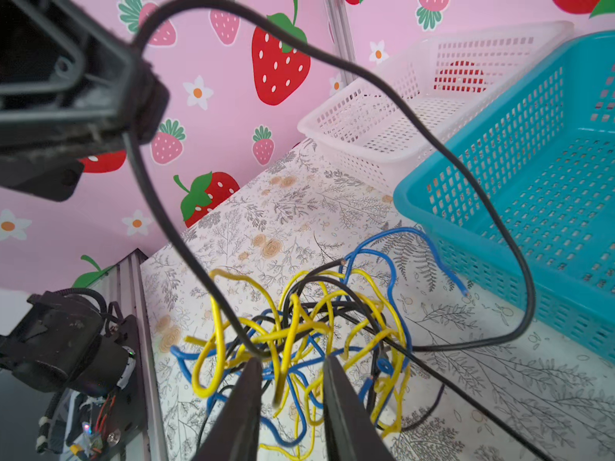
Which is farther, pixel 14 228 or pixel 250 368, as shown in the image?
pixel 14 228

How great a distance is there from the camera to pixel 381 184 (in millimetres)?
404

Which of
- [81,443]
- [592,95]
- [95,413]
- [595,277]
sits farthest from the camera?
[592,95]

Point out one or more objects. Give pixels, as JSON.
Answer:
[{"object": "cables", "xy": [289, 333]}]

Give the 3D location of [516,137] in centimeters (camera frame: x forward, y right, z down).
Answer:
(33.2, 25.6, -10.8)

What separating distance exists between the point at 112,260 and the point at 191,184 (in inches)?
9.81

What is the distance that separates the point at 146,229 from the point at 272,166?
13.25 inches

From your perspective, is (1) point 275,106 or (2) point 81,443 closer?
(2) point 81,443

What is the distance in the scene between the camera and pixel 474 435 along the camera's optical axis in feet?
0.70

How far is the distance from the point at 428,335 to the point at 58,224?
2.237ft

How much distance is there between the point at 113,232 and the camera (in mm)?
562

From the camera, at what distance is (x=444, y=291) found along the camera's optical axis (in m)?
0.29

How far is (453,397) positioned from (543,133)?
0.34m

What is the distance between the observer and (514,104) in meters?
0.31

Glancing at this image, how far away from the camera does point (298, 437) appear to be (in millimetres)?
247

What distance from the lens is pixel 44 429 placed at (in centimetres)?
33.3

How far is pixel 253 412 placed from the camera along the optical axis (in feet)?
0.25

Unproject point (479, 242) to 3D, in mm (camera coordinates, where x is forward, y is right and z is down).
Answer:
(202, 128, 8)
